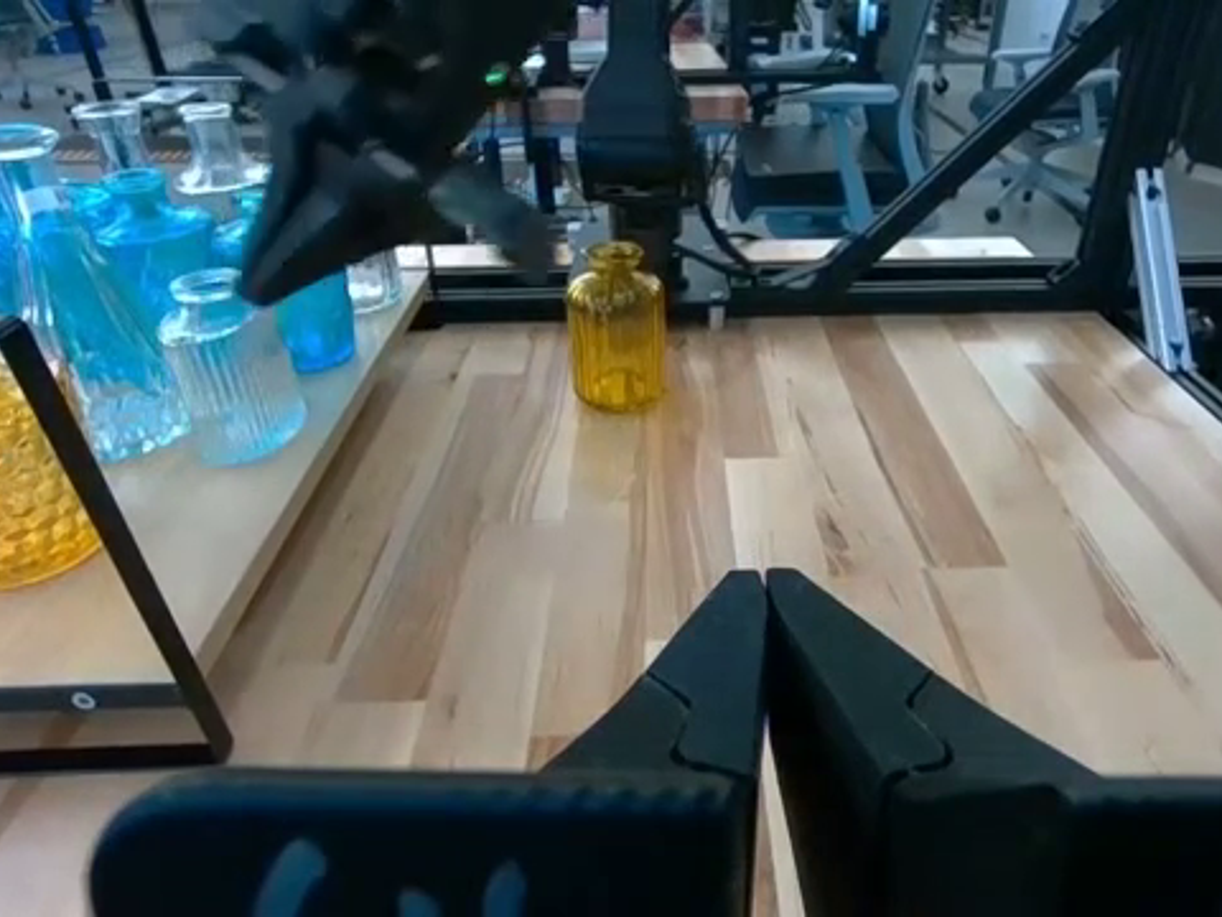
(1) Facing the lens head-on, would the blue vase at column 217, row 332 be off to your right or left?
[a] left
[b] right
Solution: [b]
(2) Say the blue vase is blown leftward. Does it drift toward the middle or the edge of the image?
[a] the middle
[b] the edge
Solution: [b]
